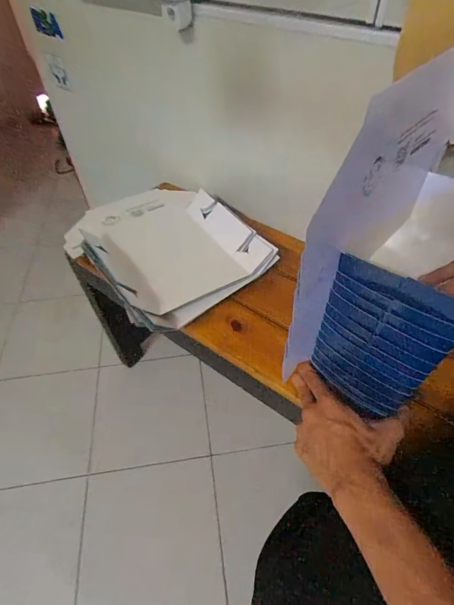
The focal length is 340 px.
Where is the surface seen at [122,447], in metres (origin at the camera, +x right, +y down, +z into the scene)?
(-0.268, 0.370, 0.879)

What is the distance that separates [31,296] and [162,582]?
89.2 cm

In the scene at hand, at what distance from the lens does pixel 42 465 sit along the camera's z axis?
0.83m

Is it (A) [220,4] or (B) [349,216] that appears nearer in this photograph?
(B) [349,216]

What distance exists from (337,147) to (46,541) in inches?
39.09

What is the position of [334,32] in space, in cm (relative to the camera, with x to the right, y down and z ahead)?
(13.5, -33.7, 42.9)

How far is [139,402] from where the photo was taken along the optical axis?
38.02 inches

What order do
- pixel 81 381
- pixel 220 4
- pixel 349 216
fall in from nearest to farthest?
pixel 349 216 < pixel 220 4 < pixel 81 381

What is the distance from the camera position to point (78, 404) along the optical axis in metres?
0.94

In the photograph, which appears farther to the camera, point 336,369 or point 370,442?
point 336,369

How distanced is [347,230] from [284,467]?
0.76 m

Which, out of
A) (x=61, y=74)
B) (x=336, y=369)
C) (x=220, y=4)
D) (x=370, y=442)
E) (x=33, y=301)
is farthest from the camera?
(x=33, y=301)

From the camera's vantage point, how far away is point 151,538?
0.77 m

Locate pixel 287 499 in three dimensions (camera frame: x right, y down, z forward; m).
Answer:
(0.149, 0.483, 0.844)

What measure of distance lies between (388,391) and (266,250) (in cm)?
30.6

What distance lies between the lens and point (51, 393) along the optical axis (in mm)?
953

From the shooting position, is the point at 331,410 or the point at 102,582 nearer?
the point at 331,410

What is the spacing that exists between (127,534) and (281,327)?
605 millimetres

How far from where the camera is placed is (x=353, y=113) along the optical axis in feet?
1.75

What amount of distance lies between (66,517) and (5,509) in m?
0.14

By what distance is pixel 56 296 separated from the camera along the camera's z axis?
1.16 meters

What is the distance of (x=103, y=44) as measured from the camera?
0.70m

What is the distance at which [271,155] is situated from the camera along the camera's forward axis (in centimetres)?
68.5
